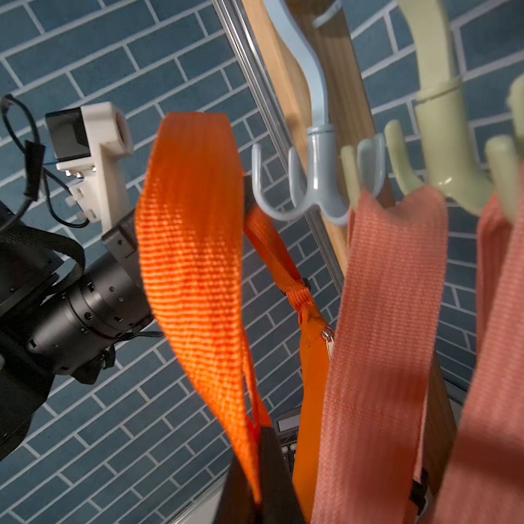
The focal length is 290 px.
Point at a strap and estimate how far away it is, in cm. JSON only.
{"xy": [376, 390], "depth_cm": 11.7}
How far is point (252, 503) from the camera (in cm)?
6.3
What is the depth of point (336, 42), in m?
0.147
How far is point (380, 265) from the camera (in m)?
0.111
